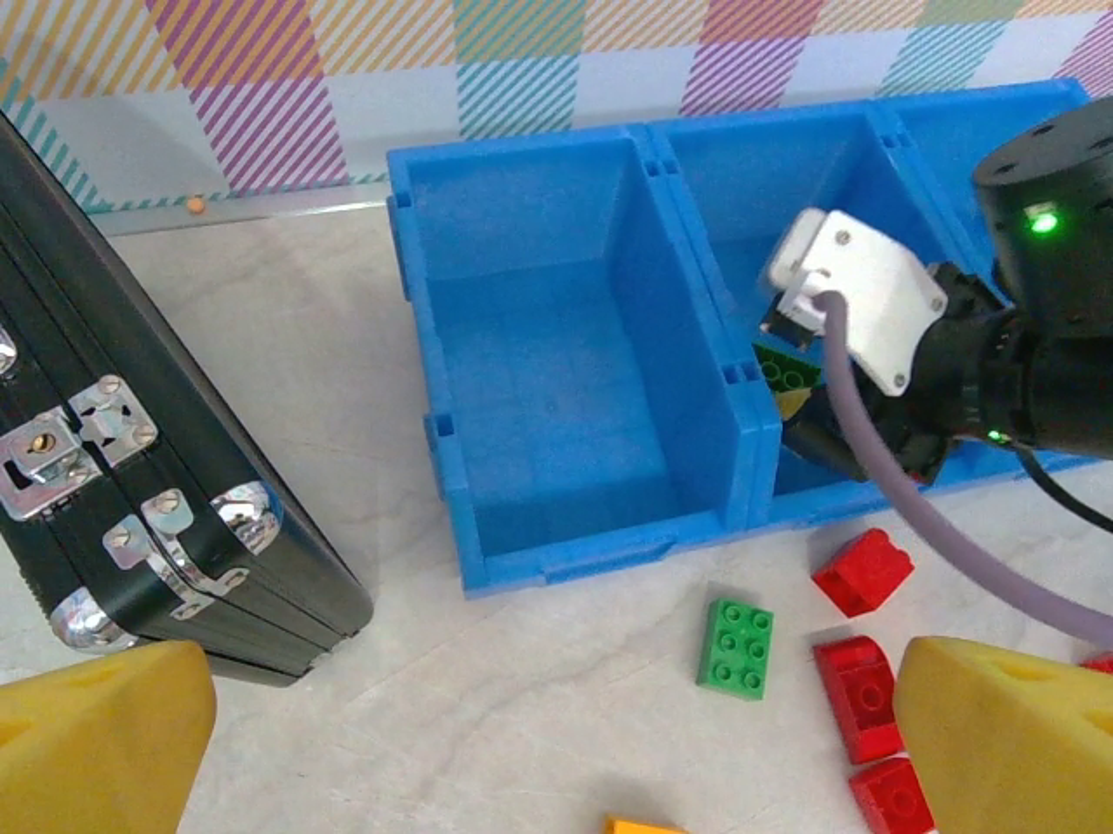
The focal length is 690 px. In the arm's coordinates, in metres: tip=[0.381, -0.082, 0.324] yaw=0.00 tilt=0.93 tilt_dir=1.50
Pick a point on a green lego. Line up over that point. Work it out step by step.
Green lego: pixel (739, 629)
Where the gripper would land: (497, 745)
Error right in the picture ≈ 0.132 m
Error up in the picture ≈ 0.057 m
Picture right, in the arm's axes = (cos(yaw), sin(yaw)) = (cos(0.00), sin(0.00)) = (1.000, 0.000)
Picture up, in the arm's axes = (-sin(yaw), cos(yaw)) = (0.000, 1.000)
Move = error right × picture right + error up × picture up = 0.132 × (1.000, 0.000) + 0.057 × (0.000, 1.000) = (0.132, 0.057) m
Goal = tip + move = (0.381, -0.082) + (0.132, 0.057) = (0.513, -0.025) m
Distance to move = √(0.132² + 0.057²) = 0.144 m
Lined up already (within 0.02 m)? 0.144 ≥ 0.02, so no
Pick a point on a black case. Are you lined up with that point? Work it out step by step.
Black case: pixel (152, 525)
Where the gripper would land: (497, 745)
Error right in the picture ≈ -0.100 m
Error up in the picture ≈ 0.048 m
Picture right, in the arm's axes = (cos(yaw), sin(yaw)) = (cos(0.00), sin(0.00)) = (1.000, 0.000)
Picture up, in the arm's axes = (-sin(yaw), cos(yaw)) = (0.000, 1.000)
Move = error right × picture right + error up × picture up = -0.100 × (1.000, 0.000) + 0.048 × (0.000, 1.000) = (-0.100, 0.048) m
Goal = tip + move = (0.381, -0.082) + (-0.100, 0.048) = (0.281, -0.034) m
Distance to move = √((-0.100)² + 0.048²) = 0.111 m
Lined up (within 0.02 m)? 0.111 ≥ 0.02, so no
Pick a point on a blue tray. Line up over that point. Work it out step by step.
Blue tray: pixel (581, 264)
Where the gripper would land: (497, 745)
Error right in the picture ≈ 0.051 m
Error up in the picture ≈ 0.307 m
Picture right, in the arm's axes = (cos(yaw), sin(yaw)) = (cos(0.00), sin(0.00)) = (1.000, 0.000)
Picture up, in the arm's axes = (-sin(yaw), cos(yaw)) = (0.000, 1.000)
Move = error right × picture right + error up × picture up = 0.051 × (1.000, 0.000) + 0.307 × (0.000, 1.000) = (0.051, 0.307) m
Goal = tip + move = (0.381, -0.082) + (0.051, 0.307) = (0.432, 0.225) m
Distance to move = √(0.051² + 0.307²) = 0.311 m
Lined up already (within 0.02 m)? 0.311 ≥ 0.02, so no
